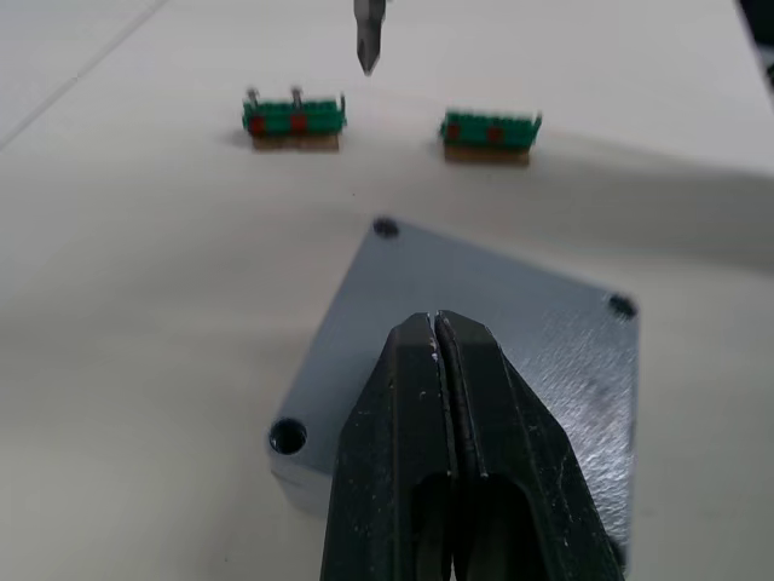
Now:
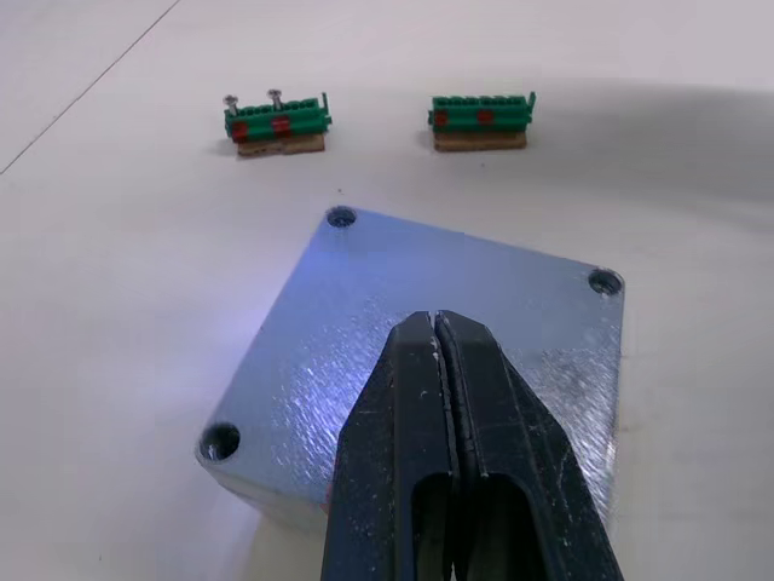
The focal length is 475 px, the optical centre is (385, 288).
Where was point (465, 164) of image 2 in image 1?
[472, 177]
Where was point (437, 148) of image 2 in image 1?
[446, 159]
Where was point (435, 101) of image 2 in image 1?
[449, 115]
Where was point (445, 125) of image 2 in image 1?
[457, 138]
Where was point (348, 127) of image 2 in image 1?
[361, 130]
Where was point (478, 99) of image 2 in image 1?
[489, 118]
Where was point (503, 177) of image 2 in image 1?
[508, 192]
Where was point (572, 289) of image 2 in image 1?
[593, 311]
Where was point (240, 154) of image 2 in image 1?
[255, 148]
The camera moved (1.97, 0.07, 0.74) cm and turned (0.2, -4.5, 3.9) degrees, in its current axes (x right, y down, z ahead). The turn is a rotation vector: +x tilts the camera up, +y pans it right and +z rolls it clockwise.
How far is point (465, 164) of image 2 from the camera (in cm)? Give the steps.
In image 1: (472, 177)
Lens distortion: small
With the camera's turn undone = (472, 177) rotated by (-0.2, 4.5, -3.9) degrees = (503, 170)
Disparity in x = 503 − 465 = 38 px
Pixels from centre = 503 − 385 = 118 px
Depth = (focal length × move right − pixels from centre × move ahead) / disparity = (475 × 1.97 − 118 × 0.74) / 38 = (935.75 − 87.32) / 38 = 848.43 / 38 = 22.3 cm
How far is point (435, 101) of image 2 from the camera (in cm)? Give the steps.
In image 1: (449, 115)
Lens distortion: small
With the camera's turn undone = (449, 115) rotated by (-0.2, 4.5, -3.9) degrees = (475, 109)
Disparity in x = 475 − 435 = 40 px
Pixels from centre = 475 − 385 = 90 px
Depth = (focal length × move right − pixels from centre × move ahead) / disparity = (475 × 1.97 − 90 × 0.74) / 40 = (935.75 − 66.6) / 40 = 869.15 / 40 = 21.7 cm
